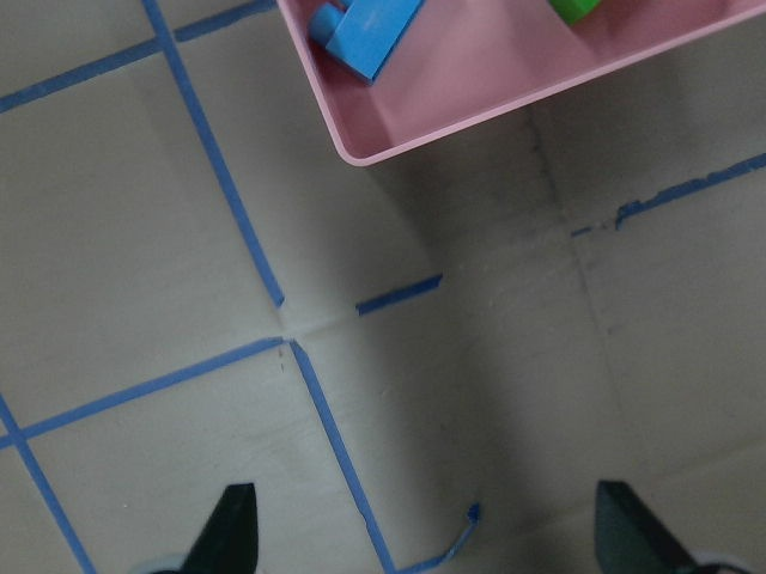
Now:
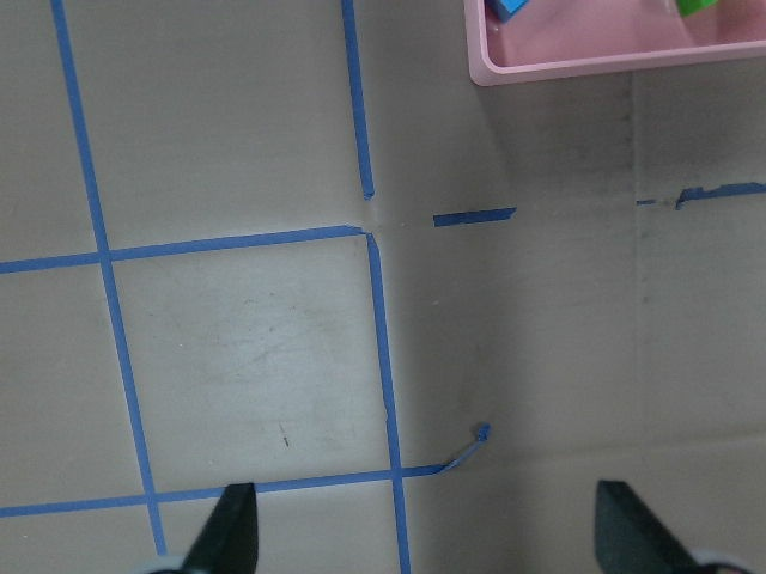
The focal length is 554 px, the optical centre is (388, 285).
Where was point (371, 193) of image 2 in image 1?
[281, 298]
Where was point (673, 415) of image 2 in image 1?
[671, 444]
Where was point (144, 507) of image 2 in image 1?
out of view
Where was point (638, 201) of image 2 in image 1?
[573, 232]
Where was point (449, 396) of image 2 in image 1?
[425, 485]
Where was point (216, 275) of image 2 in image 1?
[140, 426]
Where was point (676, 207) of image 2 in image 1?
[616, 228]
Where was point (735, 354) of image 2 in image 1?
[721, 364]
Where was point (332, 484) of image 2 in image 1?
out of view
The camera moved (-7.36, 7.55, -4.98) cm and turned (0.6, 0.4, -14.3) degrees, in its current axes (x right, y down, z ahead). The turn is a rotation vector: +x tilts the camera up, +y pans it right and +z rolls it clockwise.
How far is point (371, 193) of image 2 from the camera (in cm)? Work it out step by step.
In image 1: (281, 298)
Lens distortion: small
Corrected for the turn = (281, 298) rotated by (-0.6, -0.4, 14.3) degrees = (276, 276)
Disparity in x = 276 - 371 = -95 px
Pixels from centre = 276 - 388 = -112 px
Depth = (focal length * move right - pixels from centre * move ahead) / disparity = (554 * (-7.36) - (-112) * (-4.98)) / (-95) = (-4077.44 - 557.76) / (-95) = -4635.2 / (-95) = 48.8 cm
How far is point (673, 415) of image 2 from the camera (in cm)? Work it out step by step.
In image 1: (671, 444)
Lens distortion: small
Corrected for the turn = (671, 444) rotated by (-0.6, -0.4, 14.3) degrees = (619, 514)
Disparity in y = 514 - 415 = 99 px
Pixels from centre = 514 - 285 = 229 px
Depth = (focal length * move down - pixels from centre * move ahead) / disparity = (554 * 7.55 - 229 * (-4.98)) / 99 = (4182.7 - (-1140.42)) / 99 = 5323.12 / 99 = 53.8 cm
